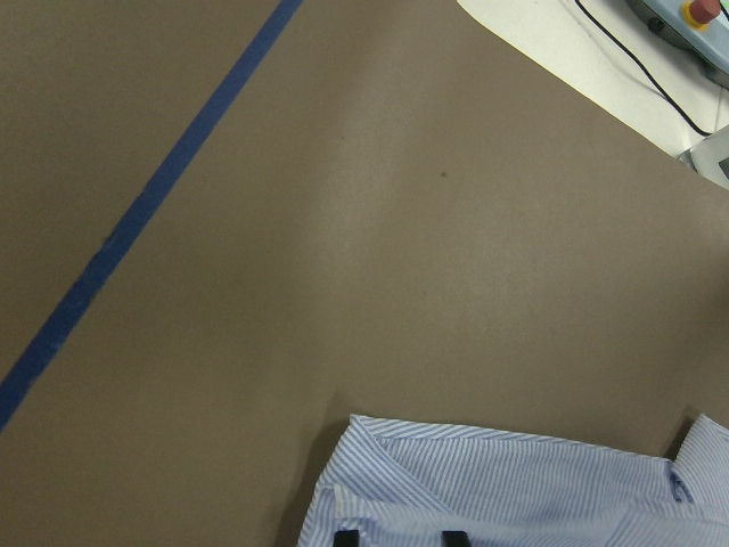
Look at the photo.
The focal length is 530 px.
Taking depth into account, point (488, 393) and point (590, 408) are 0.065 metres apart.
Point (223, 204) is at a depth of 0.250 metres.
Looking at point (314, 347) and point (590, 408), what sits nearer the lens is point (314, 347).
Relative to the camera, point (145, 33) sits at a depth of 0.260 metres.
The range from the camera to point (670, 339) is 0.323 metres.
The scene depth at point (313, 186) is 0.269 metres.
The scene depth at point (488, 393) is 0.270 metres.
The distance from point (670, 339) to point (145, 33) is 0.340 metres.
